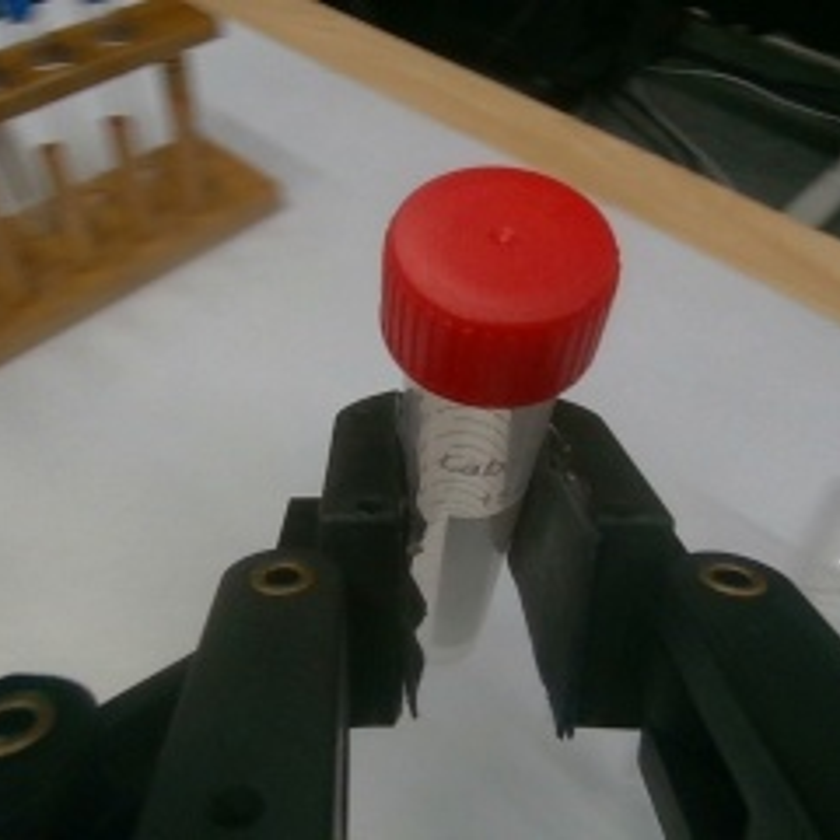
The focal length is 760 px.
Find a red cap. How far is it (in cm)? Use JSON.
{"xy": [498, 250], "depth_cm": 6.2}
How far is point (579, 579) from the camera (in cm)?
7.6
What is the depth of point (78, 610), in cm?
24.7
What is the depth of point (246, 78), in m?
0.47
